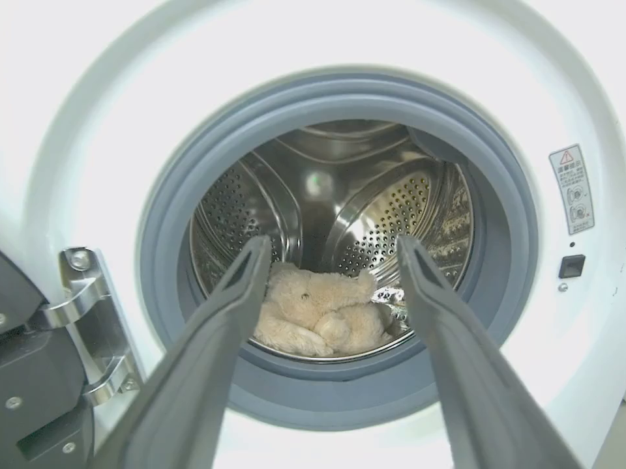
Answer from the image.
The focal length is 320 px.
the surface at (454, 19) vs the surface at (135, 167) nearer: the surface at (454, 19)
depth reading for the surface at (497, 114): 227mm
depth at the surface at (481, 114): 228mm
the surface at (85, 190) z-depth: 239mm
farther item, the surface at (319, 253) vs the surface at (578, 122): the surface at (319, 253)
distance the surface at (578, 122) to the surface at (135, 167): 336mm
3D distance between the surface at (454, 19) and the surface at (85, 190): 283mm
